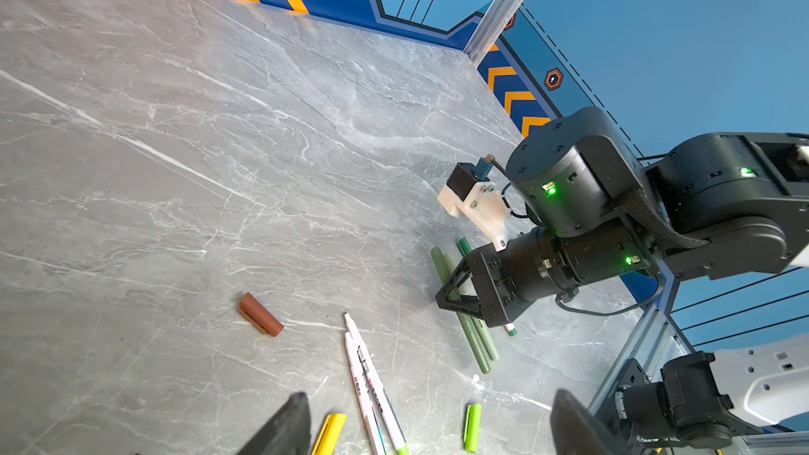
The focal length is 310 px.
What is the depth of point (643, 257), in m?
0.23
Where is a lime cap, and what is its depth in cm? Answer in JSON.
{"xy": [472, 427], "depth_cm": 32.2}
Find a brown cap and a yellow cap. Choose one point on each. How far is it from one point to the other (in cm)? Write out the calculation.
Brown cap: at (259, 313), depth ≈ 26.9 cm
Yellow cap: at (327, 442), depth ≈ 25.1 cm
Gap across the image ≈ 11.1 cm
Depth gap = 26.9 - 25.1 = 1.8 cm
Total distance = √(gap across the image² + depth gap²) = √(11.1² + 1.8²) = 11.2 cm
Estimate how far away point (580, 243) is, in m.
0.25
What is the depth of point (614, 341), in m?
0.54
